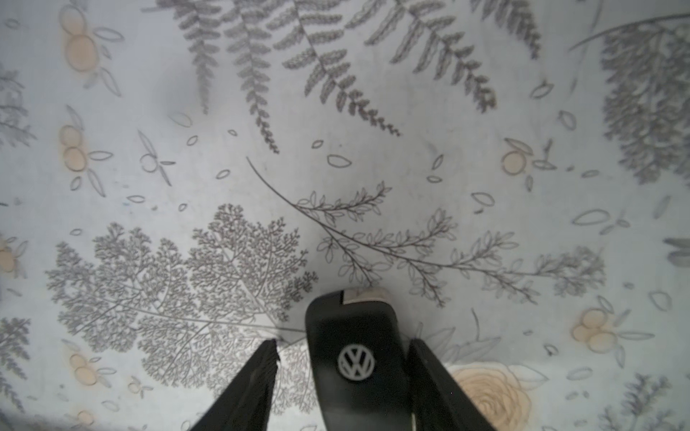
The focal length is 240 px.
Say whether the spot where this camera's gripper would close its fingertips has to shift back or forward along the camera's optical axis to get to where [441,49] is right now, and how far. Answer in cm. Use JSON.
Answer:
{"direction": "back", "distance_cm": 1.8}

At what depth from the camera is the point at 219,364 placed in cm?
10.7

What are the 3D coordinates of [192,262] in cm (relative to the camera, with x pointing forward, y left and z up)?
(9.9, 6.1, -1.8)

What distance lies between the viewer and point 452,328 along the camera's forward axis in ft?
0.31

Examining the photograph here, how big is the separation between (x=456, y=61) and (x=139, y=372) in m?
0.18

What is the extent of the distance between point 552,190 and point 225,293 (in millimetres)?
127

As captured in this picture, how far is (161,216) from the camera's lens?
0.10 metres

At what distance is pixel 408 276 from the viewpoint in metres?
0.09

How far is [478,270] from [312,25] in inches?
3.86

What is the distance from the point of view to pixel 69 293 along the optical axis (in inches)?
4.23

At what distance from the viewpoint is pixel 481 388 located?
0.320 ft

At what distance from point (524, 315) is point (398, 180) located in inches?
2.65

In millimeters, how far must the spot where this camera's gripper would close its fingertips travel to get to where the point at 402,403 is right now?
26

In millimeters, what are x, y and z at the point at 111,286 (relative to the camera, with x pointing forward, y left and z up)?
(105, 100, -28)

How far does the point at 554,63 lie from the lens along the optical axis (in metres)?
0.07

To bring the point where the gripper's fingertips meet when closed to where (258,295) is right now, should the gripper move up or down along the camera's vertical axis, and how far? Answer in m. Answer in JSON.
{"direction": "up", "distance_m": 0.020}

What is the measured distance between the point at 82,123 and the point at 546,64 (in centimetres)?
16.4

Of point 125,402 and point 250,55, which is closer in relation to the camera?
point 250,55

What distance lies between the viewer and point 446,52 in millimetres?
77

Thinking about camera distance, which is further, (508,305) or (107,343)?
(107,343)

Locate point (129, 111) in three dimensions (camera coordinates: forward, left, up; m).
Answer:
(0.090, 0.079, 0.036)

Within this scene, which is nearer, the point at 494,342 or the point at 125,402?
the point at 494,342

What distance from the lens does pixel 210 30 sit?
0.08 m

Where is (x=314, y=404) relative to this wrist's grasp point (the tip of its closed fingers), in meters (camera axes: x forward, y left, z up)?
(0.011, 0.012, -0.027)

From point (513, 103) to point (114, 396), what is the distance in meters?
0.20
